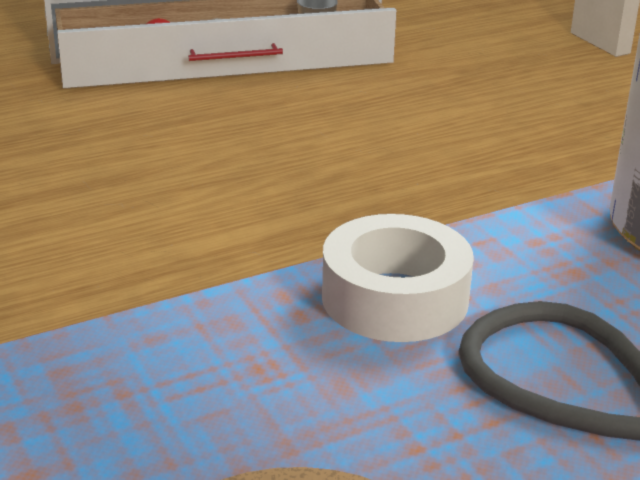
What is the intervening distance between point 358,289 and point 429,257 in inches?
1.63

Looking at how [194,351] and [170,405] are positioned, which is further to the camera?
[194,351]

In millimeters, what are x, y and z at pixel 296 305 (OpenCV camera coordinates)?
(-8, 22, 398)

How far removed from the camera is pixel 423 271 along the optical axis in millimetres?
411

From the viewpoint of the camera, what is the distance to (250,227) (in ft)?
5.381

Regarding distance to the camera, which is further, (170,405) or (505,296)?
(505,296)

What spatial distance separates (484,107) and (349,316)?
165.8cm

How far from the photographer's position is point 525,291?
1.340 feet

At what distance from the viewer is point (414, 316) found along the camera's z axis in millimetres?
377

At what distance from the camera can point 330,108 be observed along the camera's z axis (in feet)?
6.504

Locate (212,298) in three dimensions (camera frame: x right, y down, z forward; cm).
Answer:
(-3.7, 2.0, 40.1)

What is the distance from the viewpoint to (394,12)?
2080mm

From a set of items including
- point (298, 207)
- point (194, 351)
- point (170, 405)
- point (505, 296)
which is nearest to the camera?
point (170, 405)

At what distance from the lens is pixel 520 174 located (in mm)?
1793

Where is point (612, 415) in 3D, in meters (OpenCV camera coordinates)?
(0.086, 0.051, 0.341)

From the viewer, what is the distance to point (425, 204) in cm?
170.7

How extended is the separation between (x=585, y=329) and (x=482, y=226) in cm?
7.5

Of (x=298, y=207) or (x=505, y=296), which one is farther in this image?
(x=298, y=207)

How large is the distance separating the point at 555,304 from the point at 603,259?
48 millimetres

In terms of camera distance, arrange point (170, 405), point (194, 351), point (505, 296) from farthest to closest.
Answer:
1. point (505, 296)
2. point (194, 351)
3. point (170, 405)

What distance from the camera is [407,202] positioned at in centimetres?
171.1

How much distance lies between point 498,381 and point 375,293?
49 mm

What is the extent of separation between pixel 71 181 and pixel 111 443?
144.8cm
